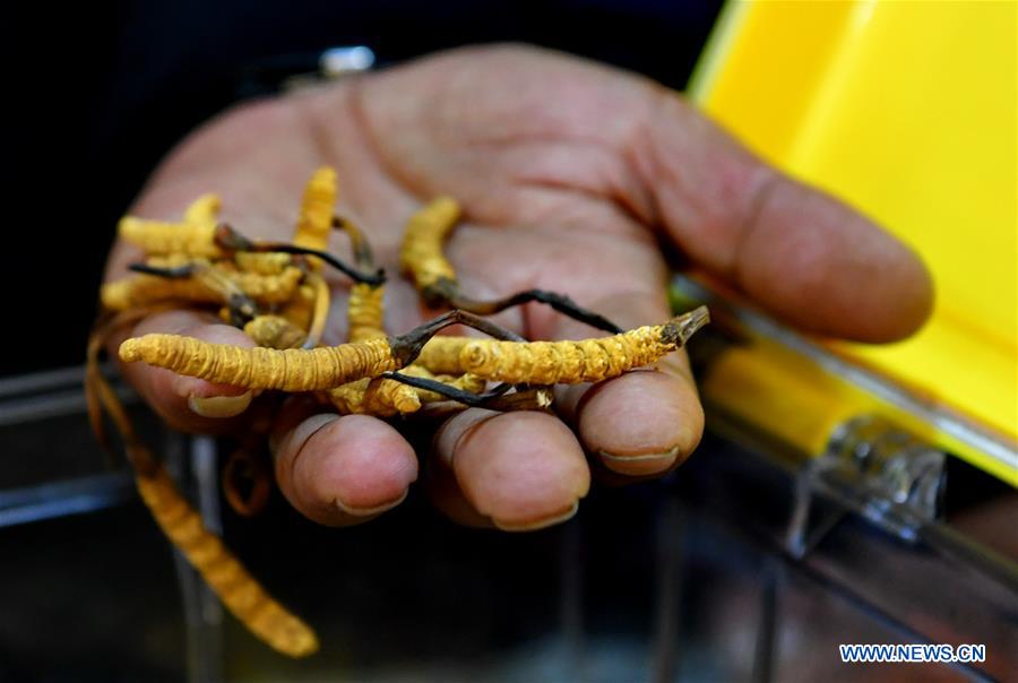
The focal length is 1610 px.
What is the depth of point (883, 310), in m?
0.259
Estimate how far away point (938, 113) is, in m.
0.269
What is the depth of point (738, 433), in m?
0.278
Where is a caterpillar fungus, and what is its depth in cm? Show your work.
Position in the image: (293, 359)
Edge pixels: (123, 359), (514, 335)
Span in the image = sqrt((514 - 123)^2 + (359 - 335)^2) = 392 px
Physical span ≈ 5.0 cm
Depth = focal length * physical span / span in the image = 1610 * 5.0 / 392 = 20.5 cm
